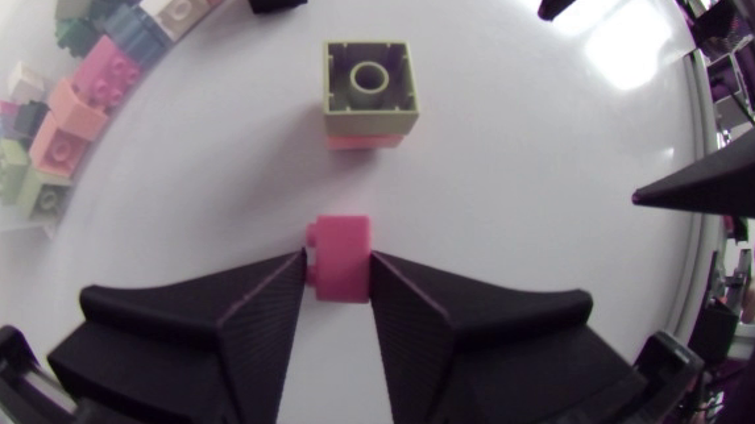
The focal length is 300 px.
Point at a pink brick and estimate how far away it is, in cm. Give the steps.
Pixel: (337, 253)
Edge pixels: (338, 216), (338, 302)
Apparent size = 302 − 216 = 86 px
Physical size ≈ 3.1 cm
Distance = focal length × physical size ÷ apparent size = 300 × 3.1 ÷ 86 = 10.8 cm
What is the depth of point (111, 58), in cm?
11.6
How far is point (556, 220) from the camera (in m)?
0.133
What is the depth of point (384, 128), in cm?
10.6
